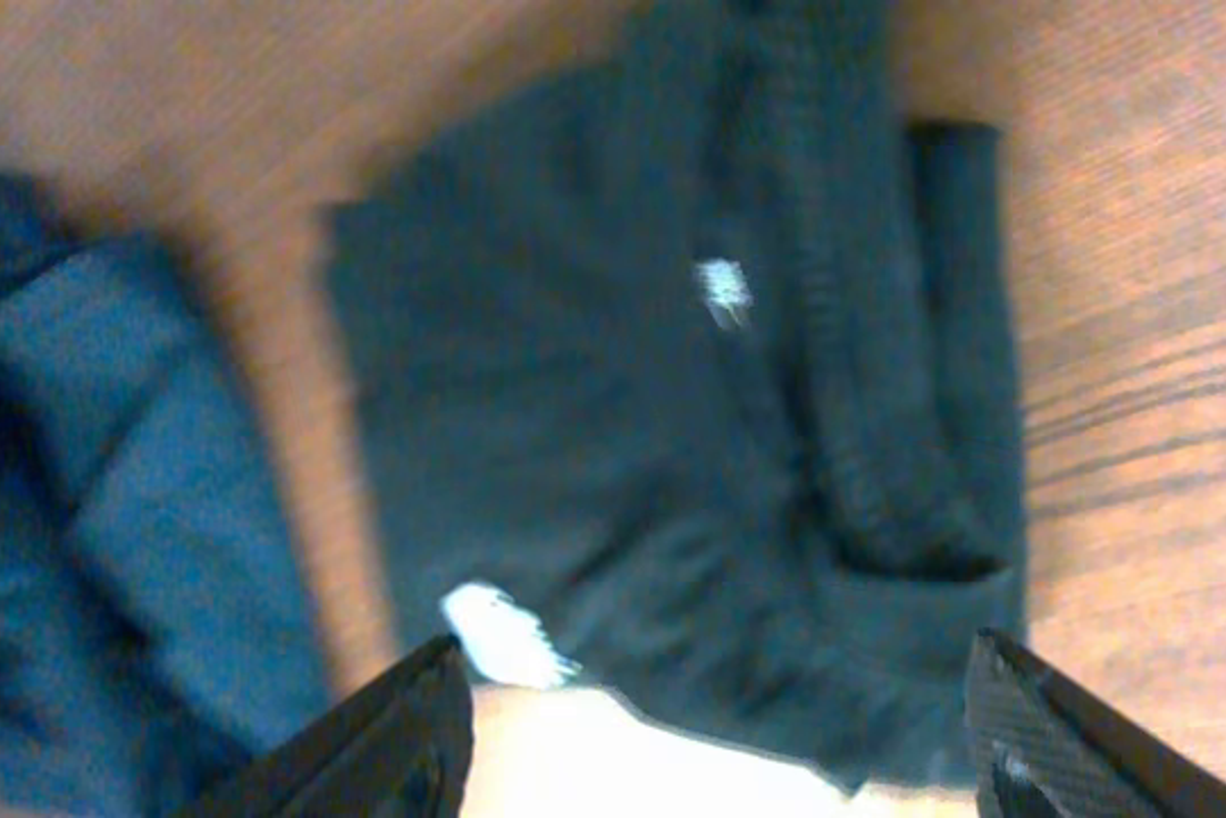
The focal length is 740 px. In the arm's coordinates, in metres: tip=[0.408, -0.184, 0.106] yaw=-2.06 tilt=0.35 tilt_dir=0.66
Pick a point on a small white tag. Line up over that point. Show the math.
Small white tag: at (498, 628)
Spot straight below the gripper: (826, 470)
Offset right in the image ≈ -0.087 m
Offset up in the image ≈ -0.058 m
Image right, in the arm's axes = (cos(yaw), sin(yaw)) = (cos(-2.06), sin(-2.06)) = (-0.470, -0.883)
Image up, in the arm's axes = (-sin(yaw), cos(yaw)) = (0.883, -0.470)
Move = offset right * image right + offset up * image up = -0.087 * (-0.470, -0.883) + (-0.058) * (0.883, -0.470) = (-0.010, 0.104) m
Goal = tip + move = (0.408, -0.184) + (-0.010, 0.104) = (0.398, -0.080) m
Length of the move = sqrt((-0.010)^2 + 0.104^2) = 0.104 m
Lined up before the move (within 0.02 m)? 0.104 >= 0.02, so no
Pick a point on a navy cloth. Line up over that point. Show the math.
Navy cloth: at (160, 660)
Spot straight below the gripper: (826, 470)
Offset right in the image ≈ -0.243 m
Offset up in the image ≈ -0.111 m
Image right, in the arm's axes = (cos(yaw), sin(yaw)) = (cos(-2.06), sin(-2.06)) = (-0.470, -0.883)
Image up, in the arm's axes = (-sin(yaw), cos(yaw)) = (0.883, -0.470)
Move = offset right * image right + offset up * image up = -0.243 * (-0.470, -0.883) + (-0.111) * (0.883, -0.470) = (0.016, 0.267) m
Goal = tip + move = (0.408, -0.184) + (0.016, 0.267) = (0.424, 0.083) m
Length of the move = sqrt(0.016^2 + 0.267^2) = 0.267 m
Lined up before the move (within 0.02 m)? 0.267 >= 0.02, so no
